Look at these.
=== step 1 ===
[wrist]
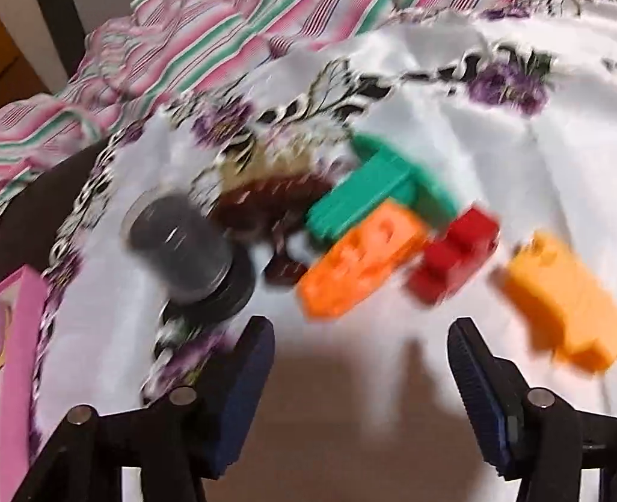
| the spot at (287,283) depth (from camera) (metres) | 0.188 |
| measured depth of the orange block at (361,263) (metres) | 0.156 |
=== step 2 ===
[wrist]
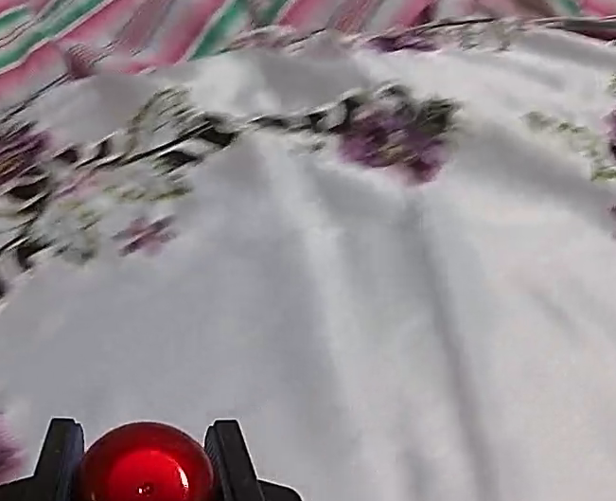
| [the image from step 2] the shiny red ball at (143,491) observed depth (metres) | 0.090 |
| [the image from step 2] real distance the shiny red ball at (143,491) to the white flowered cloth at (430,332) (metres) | 0.165 |
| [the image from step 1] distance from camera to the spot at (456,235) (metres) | 0.147 |
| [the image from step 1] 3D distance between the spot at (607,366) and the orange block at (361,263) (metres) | 0.114 |
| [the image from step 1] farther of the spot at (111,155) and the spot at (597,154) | spot at (111,155) |
